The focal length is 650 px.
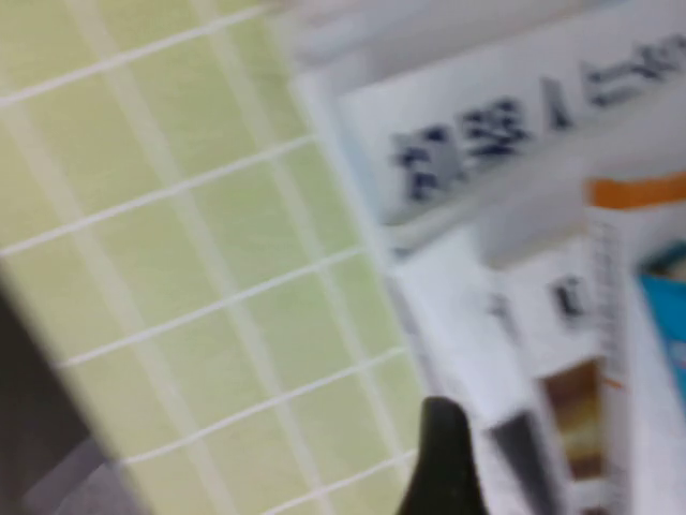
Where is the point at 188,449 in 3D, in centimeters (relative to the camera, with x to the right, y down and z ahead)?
(-7.3, 9.2, 32.6)

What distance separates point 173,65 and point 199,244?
0.076 metres

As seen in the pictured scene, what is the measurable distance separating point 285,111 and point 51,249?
0.119 meters

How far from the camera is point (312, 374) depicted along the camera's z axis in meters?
0.321

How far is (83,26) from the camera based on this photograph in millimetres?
258

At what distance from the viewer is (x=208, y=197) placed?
11.21 inches

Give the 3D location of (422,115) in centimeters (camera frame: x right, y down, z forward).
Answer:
(2.7, -4.5, 19.5)

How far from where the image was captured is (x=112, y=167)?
0.904ft

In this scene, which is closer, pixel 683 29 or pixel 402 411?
pixel 683 29

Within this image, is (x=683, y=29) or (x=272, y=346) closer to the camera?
(x=683, y=29)

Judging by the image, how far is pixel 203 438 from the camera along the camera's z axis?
32.5cm

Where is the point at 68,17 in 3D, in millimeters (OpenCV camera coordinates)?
(-105, -97, 256)

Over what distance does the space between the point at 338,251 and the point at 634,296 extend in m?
0.148

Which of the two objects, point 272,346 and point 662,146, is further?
point 272,346

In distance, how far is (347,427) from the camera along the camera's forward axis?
13.15 inches

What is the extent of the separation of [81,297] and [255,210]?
0.088 metres

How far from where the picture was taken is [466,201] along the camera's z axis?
19.2cm

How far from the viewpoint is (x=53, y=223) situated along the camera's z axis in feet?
0.925

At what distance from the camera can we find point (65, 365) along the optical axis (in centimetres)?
30.3

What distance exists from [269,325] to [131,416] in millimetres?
81

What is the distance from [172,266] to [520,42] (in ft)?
0.578
